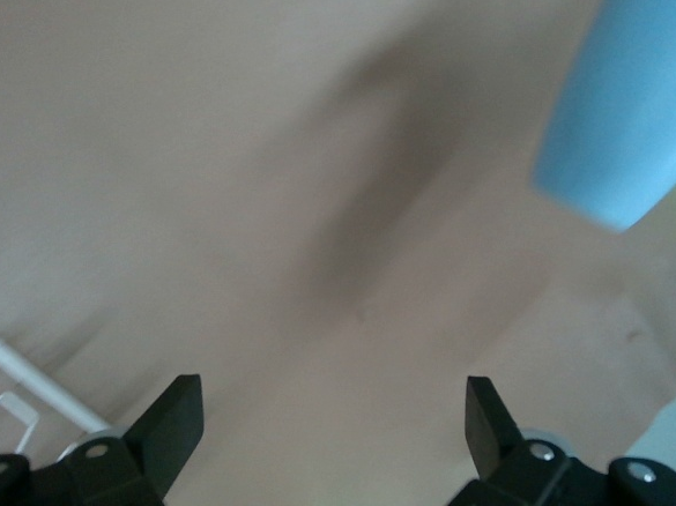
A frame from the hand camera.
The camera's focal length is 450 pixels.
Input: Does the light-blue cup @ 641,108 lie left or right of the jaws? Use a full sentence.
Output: Measured against the claw, the light-blue cup @ 641,108 lies right.
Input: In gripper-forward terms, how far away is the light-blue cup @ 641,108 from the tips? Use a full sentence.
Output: Ignoring sideways offset, the light-blue cup @ 641,108 is ahead of the fingertips along the approach axis by 13.7 cm.
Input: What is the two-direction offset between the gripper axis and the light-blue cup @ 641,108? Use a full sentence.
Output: To center the light-blue cup @ 641,108 on the tool axis, the gripper moves 19.2 cm to the right and 13.2 cm up.
